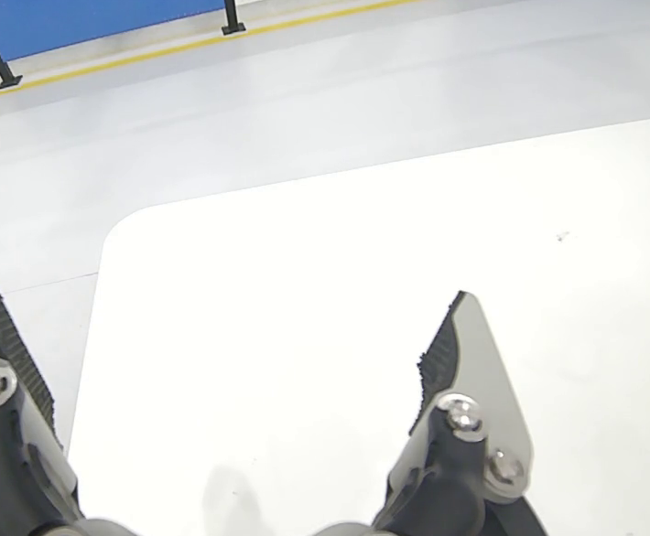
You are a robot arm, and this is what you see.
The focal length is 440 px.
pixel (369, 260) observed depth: 365 millimeters
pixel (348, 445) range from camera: 263 millimeters
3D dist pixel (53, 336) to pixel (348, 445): 1169 millimeters
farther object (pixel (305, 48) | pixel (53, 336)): Pixel (305, 48)
